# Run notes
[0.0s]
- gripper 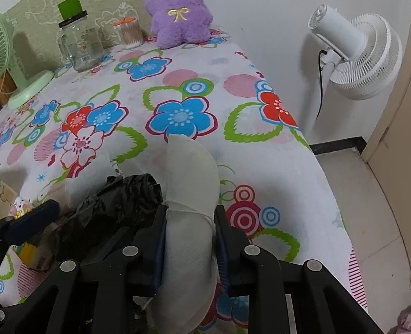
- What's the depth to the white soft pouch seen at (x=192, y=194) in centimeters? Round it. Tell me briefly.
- 10 cm.
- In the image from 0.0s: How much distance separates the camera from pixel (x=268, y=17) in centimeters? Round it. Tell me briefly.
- About 47 cm.
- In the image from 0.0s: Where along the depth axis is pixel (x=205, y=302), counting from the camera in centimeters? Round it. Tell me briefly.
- Estimated at 8 cm.
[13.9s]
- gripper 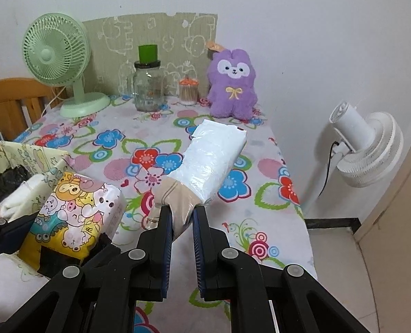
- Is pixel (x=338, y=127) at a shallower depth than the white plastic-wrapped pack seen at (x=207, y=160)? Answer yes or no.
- No
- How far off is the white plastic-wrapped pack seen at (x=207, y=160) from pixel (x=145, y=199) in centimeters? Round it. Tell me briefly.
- About 21 cm.
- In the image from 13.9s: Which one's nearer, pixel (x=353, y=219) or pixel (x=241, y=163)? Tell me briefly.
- It's pixel (x=241, y=163).
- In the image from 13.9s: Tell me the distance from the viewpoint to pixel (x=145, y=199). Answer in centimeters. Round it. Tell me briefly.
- Roughly 32 cm from the viewpoint.
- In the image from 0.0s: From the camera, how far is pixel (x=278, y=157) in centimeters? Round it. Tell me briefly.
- Around 19 cm.
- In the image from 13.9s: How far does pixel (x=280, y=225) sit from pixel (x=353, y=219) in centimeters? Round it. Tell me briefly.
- roughly 123 cm
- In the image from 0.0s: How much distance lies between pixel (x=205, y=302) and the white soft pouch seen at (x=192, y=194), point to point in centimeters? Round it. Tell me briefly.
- Somewhere around 5 cm.
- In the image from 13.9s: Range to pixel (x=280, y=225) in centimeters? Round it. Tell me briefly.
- I'd estimate 30 cm.
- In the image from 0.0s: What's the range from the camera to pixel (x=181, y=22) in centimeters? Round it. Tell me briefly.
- That's 35 cm.
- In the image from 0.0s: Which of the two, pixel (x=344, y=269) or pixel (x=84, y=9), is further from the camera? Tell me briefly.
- Pixel (x=84, y=9), it's more distant.
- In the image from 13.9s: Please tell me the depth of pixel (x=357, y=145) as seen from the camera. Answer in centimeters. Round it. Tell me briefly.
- 56 cm or so.
